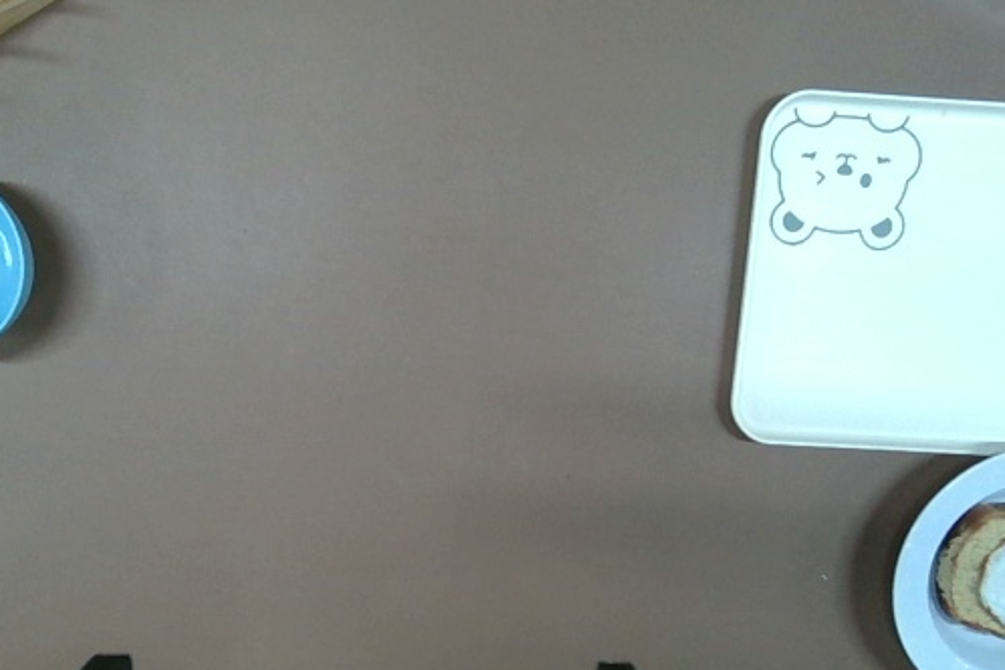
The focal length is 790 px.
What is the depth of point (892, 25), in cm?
57.8
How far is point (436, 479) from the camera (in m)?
0.622
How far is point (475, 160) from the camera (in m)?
0.589
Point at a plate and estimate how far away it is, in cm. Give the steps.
Pixel: (897, 323)
Edges: (891, 448), (910, 97)
Size in pixels = √((910 - 891)² + (448 - 97)²) = 352 px
Real size ≈ 26.8 cm
Distance = focal length · real size / size in pixels = 790 · 26.8 / 352 = 60.1 cm
